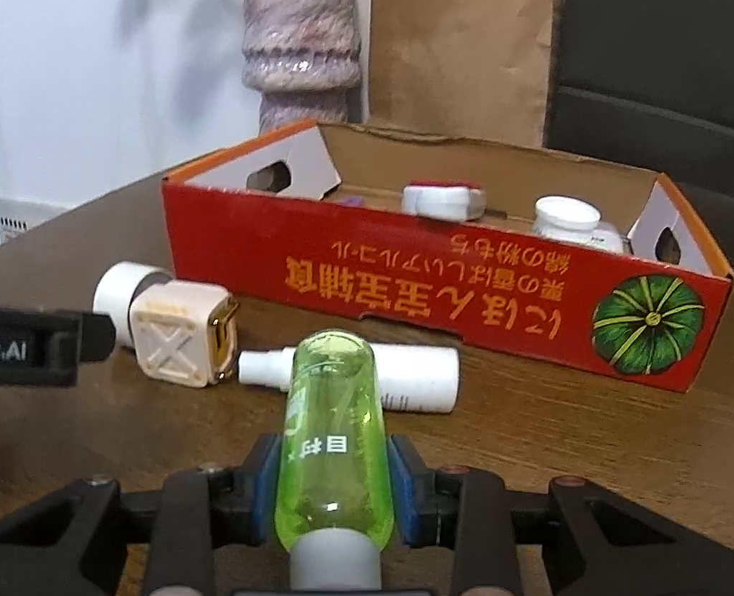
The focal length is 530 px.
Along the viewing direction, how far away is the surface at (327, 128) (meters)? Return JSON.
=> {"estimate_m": 0.494}
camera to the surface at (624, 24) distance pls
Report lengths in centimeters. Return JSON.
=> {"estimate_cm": 38.9}
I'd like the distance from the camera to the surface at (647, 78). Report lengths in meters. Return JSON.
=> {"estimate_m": 0.400}
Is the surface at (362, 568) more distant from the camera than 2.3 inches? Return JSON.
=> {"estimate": true}
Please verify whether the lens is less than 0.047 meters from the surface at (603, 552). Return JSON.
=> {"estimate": false}
